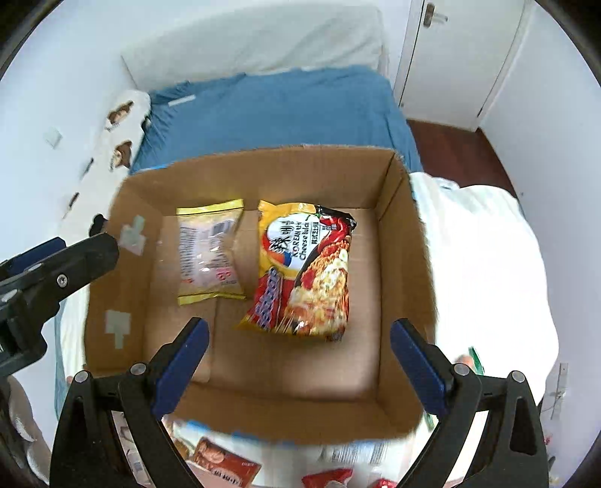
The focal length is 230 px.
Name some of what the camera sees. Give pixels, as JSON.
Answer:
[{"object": "yellow-edged clear snack pouch", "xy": [209, 252]}, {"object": "Korean cheese noodle packet", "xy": [304, 270]}, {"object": "cardboard box", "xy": [263, 424]}]

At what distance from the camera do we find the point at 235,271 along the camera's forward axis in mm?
241

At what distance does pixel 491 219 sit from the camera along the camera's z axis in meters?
0.249

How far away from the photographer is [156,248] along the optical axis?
258 millimetres

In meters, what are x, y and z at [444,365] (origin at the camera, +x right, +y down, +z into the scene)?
(0.050, 0.039, 0.066)

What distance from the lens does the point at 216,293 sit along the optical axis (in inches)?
9.24

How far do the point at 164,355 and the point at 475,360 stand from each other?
11.99 inches

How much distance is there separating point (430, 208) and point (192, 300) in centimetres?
31.2

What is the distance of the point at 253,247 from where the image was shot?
0.822 ft

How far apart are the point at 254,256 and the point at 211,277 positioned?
0.053 metres

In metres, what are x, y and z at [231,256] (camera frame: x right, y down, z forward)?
(-0.082, -0.002, 0.246)

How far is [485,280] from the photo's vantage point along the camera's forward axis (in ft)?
0.756

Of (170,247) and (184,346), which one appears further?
(170,247)

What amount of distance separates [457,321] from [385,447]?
17.5 centimetres

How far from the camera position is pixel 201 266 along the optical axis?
0.244 metres

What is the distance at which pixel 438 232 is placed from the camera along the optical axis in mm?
256

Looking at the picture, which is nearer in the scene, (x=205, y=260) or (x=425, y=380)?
(x=425, y=380)

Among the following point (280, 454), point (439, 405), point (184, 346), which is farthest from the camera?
point (280, 454)
